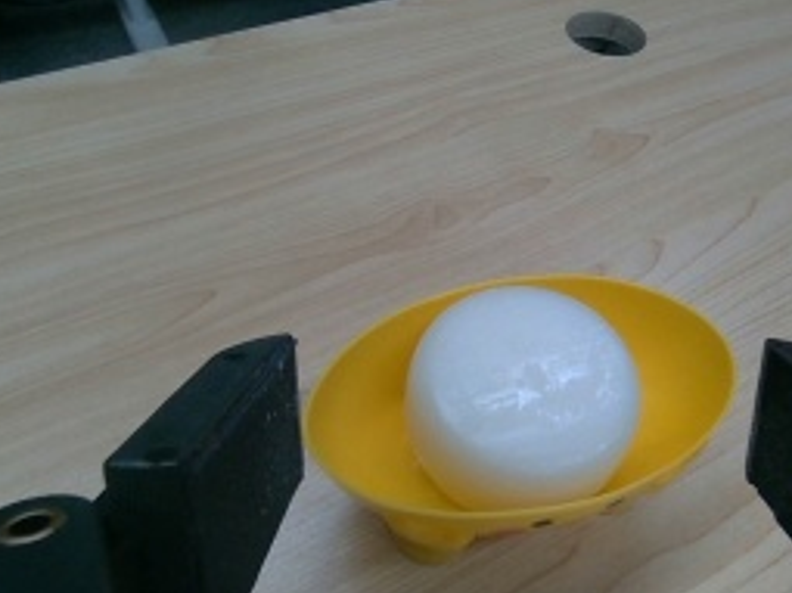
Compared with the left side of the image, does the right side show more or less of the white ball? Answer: more
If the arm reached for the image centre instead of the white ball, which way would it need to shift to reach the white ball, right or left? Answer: right
